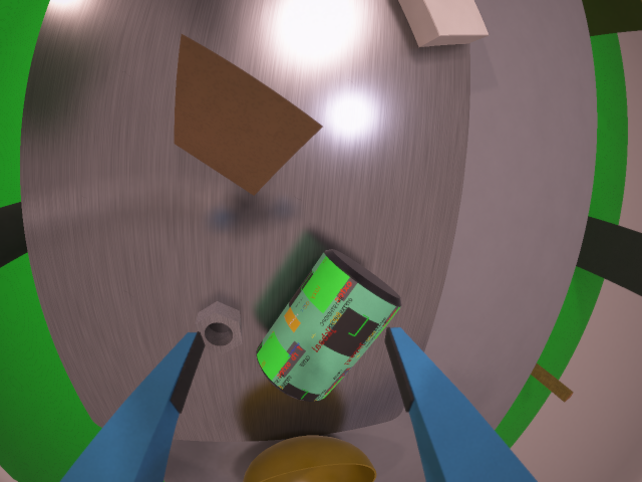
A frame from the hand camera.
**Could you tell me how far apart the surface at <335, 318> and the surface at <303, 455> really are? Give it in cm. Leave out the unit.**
19.1

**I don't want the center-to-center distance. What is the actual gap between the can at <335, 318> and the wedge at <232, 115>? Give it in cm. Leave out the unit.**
6.7

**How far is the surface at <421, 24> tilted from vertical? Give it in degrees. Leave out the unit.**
0

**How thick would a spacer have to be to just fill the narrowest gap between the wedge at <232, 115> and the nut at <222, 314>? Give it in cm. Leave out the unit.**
9.8

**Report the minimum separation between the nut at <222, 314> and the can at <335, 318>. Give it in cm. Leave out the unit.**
1.4

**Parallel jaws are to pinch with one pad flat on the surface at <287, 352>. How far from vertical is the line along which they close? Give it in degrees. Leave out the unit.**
50

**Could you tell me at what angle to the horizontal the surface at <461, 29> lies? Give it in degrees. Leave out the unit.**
2

